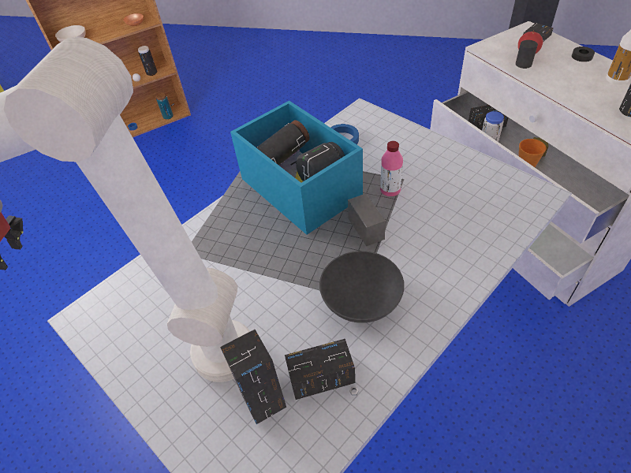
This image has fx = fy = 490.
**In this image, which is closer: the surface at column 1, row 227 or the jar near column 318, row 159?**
The surface at column 1, row 227 is the nearer one.

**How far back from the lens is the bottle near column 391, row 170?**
Depth: 127.4 centimeters.

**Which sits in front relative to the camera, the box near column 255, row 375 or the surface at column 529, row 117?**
The box near column 255, row 375, by the look of it.

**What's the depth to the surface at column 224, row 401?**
99.7 centimeters, roughly.

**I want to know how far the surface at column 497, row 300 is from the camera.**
It's about 195.7 centimeters away.

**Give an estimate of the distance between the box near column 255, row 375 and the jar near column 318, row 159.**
Approximately 58.9 centimeters.

